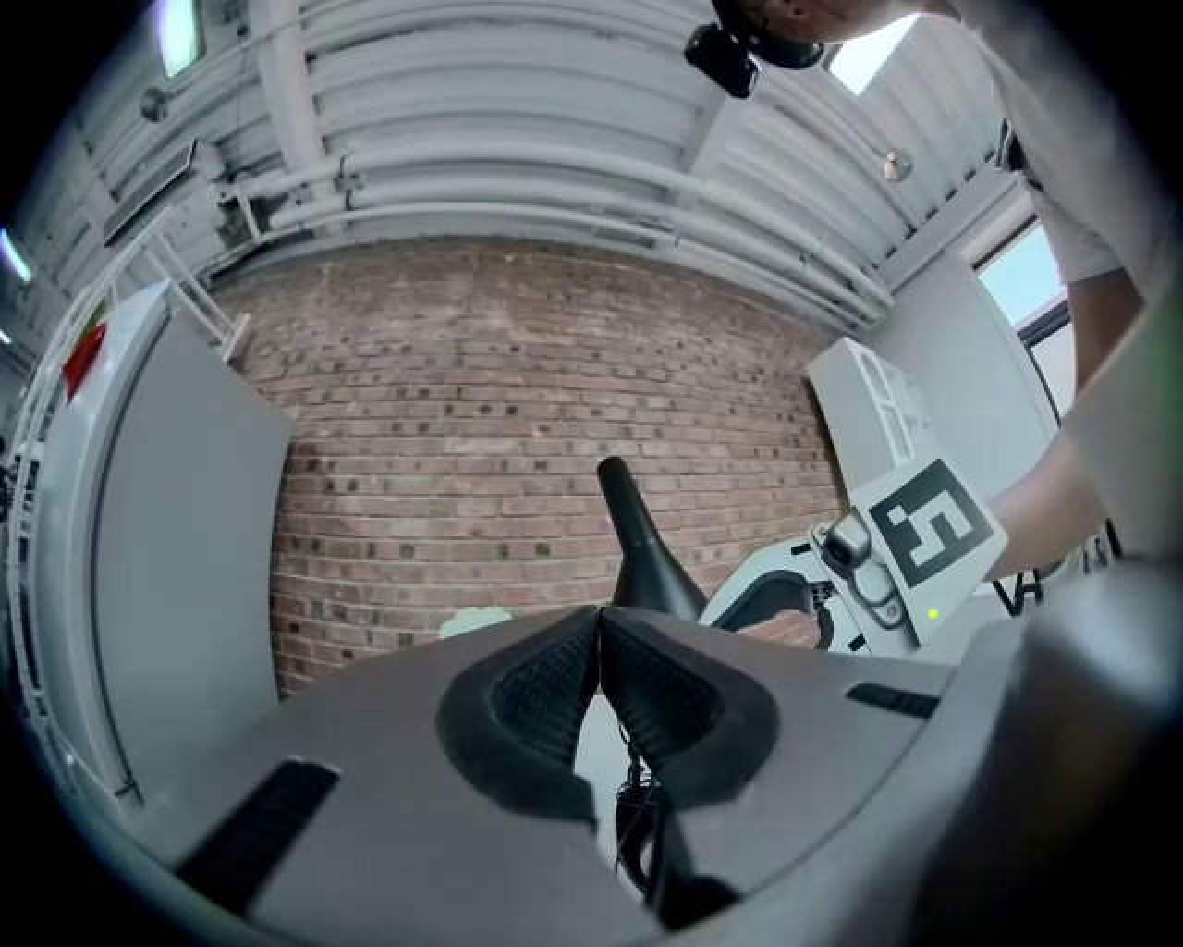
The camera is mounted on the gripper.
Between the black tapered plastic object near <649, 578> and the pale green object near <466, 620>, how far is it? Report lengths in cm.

Around 35.5 centimeters

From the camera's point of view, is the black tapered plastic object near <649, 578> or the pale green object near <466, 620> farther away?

The pale green object

